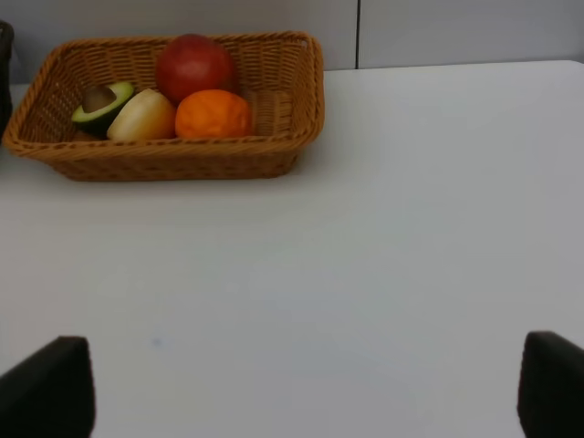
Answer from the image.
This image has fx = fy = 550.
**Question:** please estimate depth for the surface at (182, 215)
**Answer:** 20.0 in.

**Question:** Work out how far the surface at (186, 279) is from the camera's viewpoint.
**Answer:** 17.9 in.

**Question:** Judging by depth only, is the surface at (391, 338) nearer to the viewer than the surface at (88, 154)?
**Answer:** Yes.

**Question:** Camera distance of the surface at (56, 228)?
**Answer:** 19.9 in.

